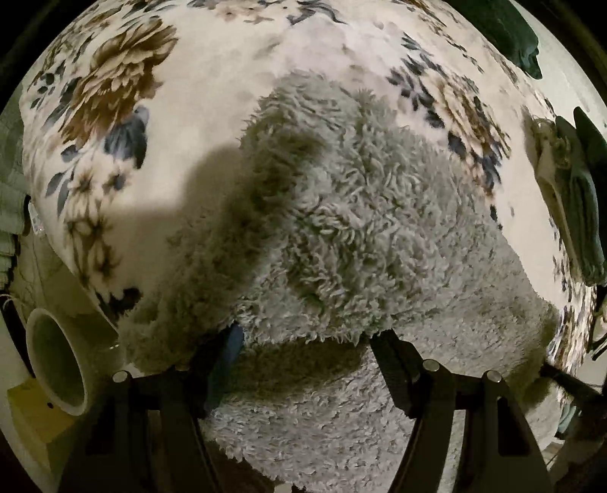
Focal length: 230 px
Can you tell how far pixel (123, 309) is from the camera, in inches? Answer in JSON.
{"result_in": 5.2}
Are the camera and the cream blanket at (235, 76) less than 12in apart? Answer in JSON.
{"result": true}
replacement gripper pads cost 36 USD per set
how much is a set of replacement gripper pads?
36 USD per set
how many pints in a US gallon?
There are 8 US pints in a US gallon.
Pixel (480, 137) and the cream blanket at (235, 76): distance, in inches? Answer in JSON.
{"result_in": 9.8}
In terms of distance to the camera, which is greater: pixel (182, 186) or pixel (448, 115)? Answer in JSON.
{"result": "pixel (448, 115)"}
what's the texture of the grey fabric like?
It's fluffy and shaggy, like a plush fleece.
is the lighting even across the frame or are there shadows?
There are visible shadows, and the corners of the frame are dark.
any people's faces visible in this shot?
No, there are no faces in view.
